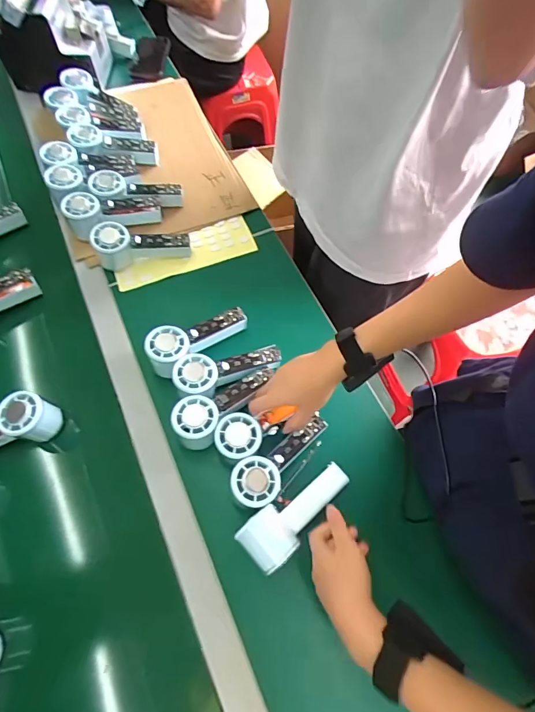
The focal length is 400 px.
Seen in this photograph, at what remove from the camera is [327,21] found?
17.65 inches

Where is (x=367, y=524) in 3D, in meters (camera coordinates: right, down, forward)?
(0.126, 0.214, 0.509)

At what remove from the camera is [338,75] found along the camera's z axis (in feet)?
1.59

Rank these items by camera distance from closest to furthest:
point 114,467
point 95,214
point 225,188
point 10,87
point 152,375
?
1. point 152,375
2. point 95,214
3. point 225,188
4. point 10,87
5. point 114,467

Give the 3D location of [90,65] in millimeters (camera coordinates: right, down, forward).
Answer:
(-334, -550, 758)

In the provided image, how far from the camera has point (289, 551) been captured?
448mm

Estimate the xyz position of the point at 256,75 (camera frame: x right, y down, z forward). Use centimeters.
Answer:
(-3.5, -86.6, 123.8)

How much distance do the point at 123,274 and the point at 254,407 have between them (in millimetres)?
315

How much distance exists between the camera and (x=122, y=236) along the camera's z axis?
607 mm

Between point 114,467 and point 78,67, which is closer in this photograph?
point 78,67

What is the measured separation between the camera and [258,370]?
1.784 feet

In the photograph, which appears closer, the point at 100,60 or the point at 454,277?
the point at 454,277

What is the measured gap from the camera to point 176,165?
0.72 meters

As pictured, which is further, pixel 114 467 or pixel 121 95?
pixel 114 467

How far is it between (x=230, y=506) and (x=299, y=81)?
581mm

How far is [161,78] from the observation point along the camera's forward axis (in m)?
0.84

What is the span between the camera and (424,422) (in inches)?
18.70

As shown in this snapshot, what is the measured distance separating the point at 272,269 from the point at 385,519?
0.41 meters

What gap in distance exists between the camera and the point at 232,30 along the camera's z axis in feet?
3.51

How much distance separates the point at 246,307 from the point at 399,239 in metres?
0.25

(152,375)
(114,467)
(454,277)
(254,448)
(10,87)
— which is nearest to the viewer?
(454,277)

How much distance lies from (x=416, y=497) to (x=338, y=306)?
1.194 ft

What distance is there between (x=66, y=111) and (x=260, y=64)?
0.77m
